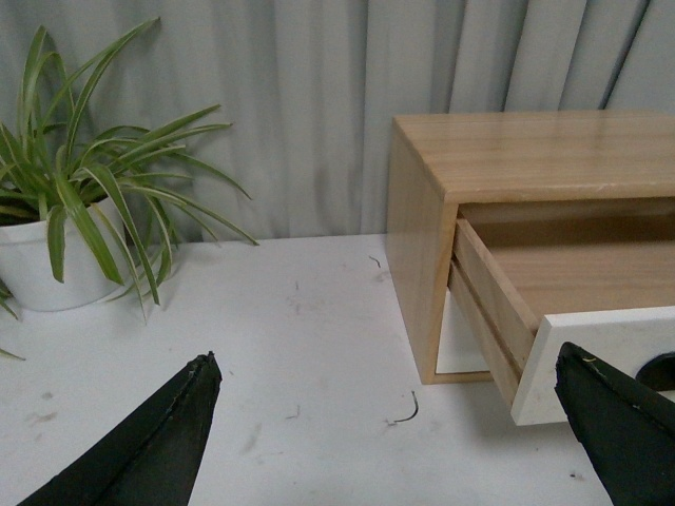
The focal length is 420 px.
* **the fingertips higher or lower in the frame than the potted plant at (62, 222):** lower
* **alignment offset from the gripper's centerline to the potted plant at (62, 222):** left 29 centimetres, down 12 centimetres
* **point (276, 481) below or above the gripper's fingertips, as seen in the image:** below
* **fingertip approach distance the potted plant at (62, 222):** 32 centimetres
